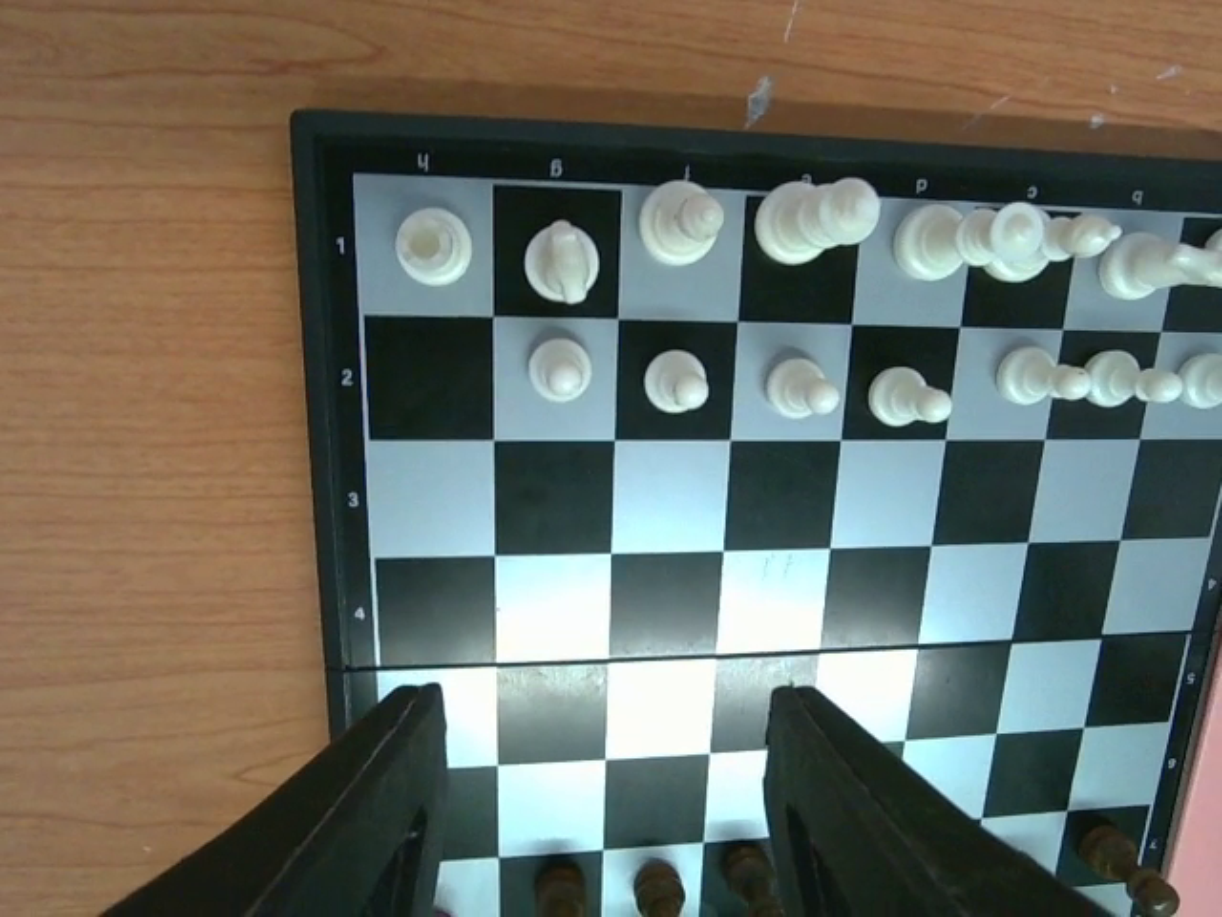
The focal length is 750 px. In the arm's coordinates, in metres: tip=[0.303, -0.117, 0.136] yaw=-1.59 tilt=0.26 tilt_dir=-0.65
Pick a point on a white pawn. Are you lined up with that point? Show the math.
White pawn: pixel (902, 400)
Going straight down, the gripper lands at: (547, 504)
Gap right in the image ≈ 0.093 m
Gap up in the image ≈ 0.027 m
Image right, in the arm's axes = (cos(yaw), sin(yaw)) = (cos(-1.59), sin(-1.59)) = (-0.019, -1.000)
Image up, in the arm's axes = (-sin(yaw), cos(yaw)) = (1.000, -0.019)
Move = gap right × image right + gap up × image up = 0.093 × (-0.019, -1.000) + 0.027 × (1.000, -0.019) = (0.025, -0.094) m
New position = tip + move = (0.303, -0.117) + (0.025, -0.094) = (0.328, -0.211) m
Distance to move = √(0.025² + (-0.094)²) = 0.097 m
Lined up (within 0.02 m)? 0.097 ≥ 0.02, so no
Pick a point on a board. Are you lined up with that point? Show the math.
Board: pixel (604, 568)
Going straight down, the gripper lands at: (547, 504)
Gap right in the image ≈ 0.015 m
Gap up in the image ≈ -0.019 m
Image right, in the arm's axes = (cos(yaw), sin(yaw)) = (cos(-1.59), sin(-1.59)) = (-0.019, -1.000)
Image up, in the arm's axes = (-sin(yaw), cos(yaw)) = (1.000, -0.019)
Move = gap right × image right + gap up × image up = 0.015 × (-0.019, -1.000) + (-0.019) × (1.000, -0.019) = (-0.019, -0.015) m
New position = tip + move = (0.303, -0.117) + (-0.019, -0.015) = (0.284, -0.132) m
Distance to move = √((-0.019)² + (-0.015)²) = 0.024 m
Lined up (within 0.02 m)? 0.024 ≥ 0.02, so no
